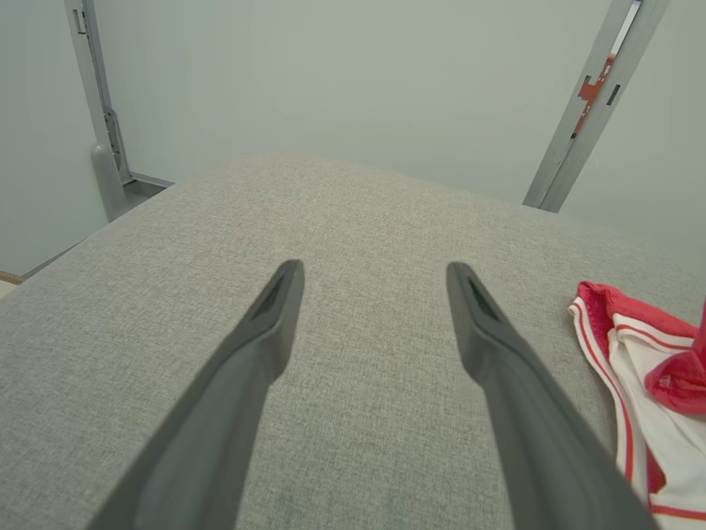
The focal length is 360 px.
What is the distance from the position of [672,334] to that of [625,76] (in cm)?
55.4

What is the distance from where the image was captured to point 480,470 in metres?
0.178

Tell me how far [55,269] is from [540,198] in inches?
30.40

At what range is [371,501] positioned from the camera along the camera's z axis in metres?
0.165

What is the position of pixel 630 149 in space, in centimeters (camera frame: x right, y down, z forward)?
(51.1, -21.3, 62.1)

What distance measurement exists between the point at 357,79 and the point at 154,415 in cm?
66.0

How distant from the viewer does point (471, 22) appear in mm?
574

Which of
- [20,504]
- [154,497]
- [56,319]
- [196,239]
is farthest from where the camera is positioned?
[196,239]

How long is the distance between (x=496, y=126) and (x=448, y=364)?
0.585 metres

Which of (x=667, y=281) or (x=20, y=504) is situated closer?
(x=20, y=504)

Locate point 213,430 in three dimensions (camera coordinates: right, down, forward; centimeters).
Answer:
(-2.4, 2.9, 6.3)

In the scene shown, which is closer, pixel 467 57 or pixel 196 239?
pixel 196 239

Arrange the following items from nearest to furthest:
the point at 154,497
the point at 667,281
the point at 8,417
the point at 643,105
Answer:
the point at 154,497, the point at 8,417, the point at 667,281, the point at 643,105

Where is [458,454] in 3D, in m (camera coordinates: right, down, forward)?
(0.054, 0.097, 0.183)

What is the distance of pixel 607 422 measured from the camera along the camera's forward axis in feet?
0.661

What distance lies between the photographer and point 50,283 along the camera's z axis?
0.249 m

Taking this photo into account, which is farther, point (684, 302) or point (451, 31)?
point (451, 31)

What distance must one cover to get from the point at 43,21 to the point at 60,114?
0.135 m

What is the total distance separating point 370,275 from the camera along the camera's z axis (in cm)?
27.5

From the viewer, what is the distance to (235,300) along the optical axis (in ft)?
0.794

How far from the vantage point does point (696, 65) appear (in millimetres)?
525

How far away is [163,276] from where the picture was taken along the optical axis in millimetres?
256

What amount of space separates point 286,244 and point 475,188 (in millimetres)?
559
